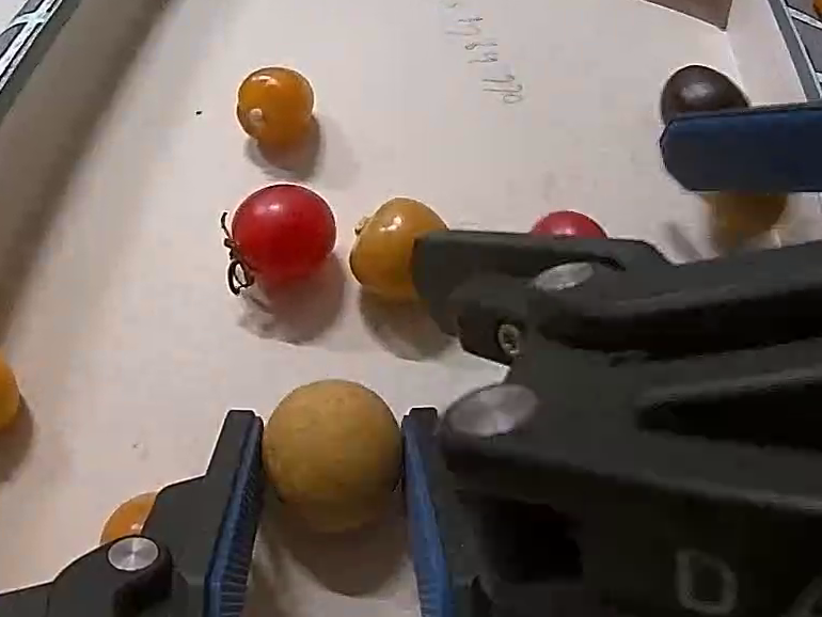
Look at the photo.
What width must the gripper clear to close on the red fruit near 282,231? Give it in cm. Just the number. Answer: 2
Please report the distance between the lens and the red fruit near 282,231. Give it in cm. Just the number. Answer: 14
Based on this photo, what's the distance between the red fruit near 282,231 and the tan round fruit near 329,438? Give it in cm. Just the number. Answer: 5
